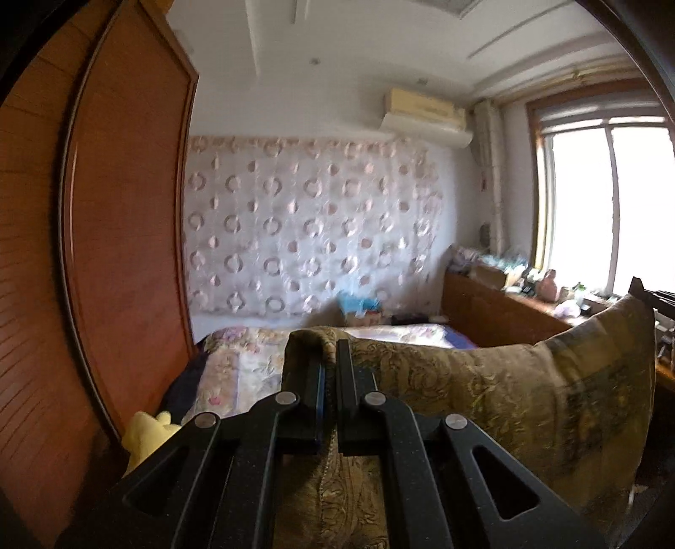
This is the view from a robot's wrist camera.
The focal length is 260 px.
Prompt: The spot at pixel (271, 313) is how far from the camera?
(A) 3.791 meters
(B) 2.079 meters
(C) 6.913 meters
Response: (B) 2.079 meters

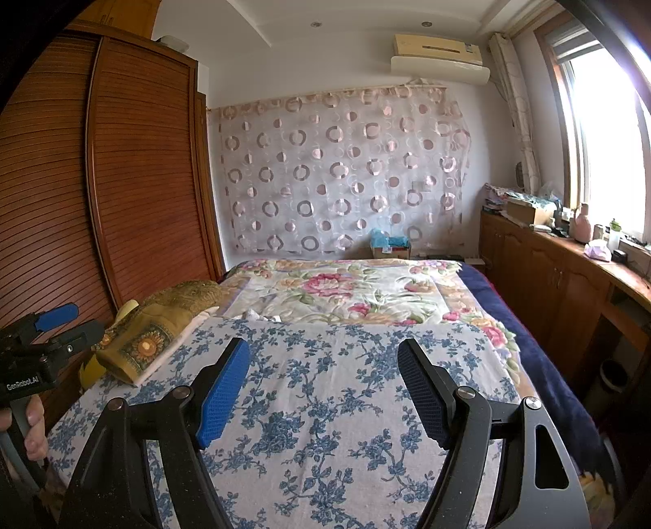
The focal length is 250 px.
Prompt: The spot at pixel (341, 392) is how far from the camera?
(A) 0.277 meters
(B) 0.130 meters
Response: (A) 0.277 meters

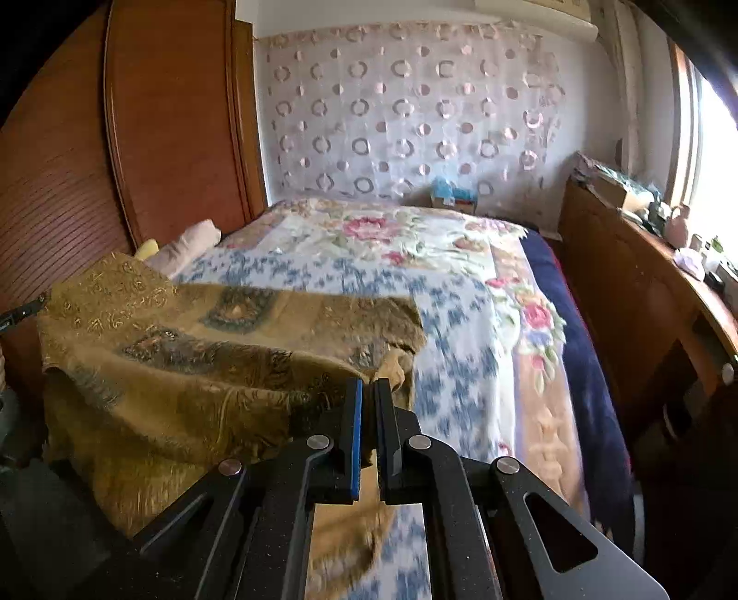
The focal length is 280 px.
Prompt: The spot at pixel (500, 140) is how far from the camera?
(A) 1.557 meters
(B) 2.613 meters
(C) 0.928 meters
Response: (A) 1.557 meters

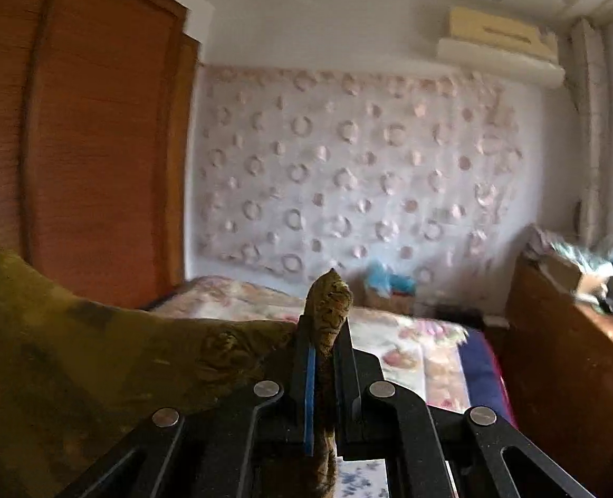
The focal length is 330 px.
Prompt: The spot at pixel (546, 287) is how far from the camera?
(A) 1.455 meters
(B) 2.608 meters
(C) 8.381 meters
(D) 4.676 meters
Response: (A) 1.455 meters

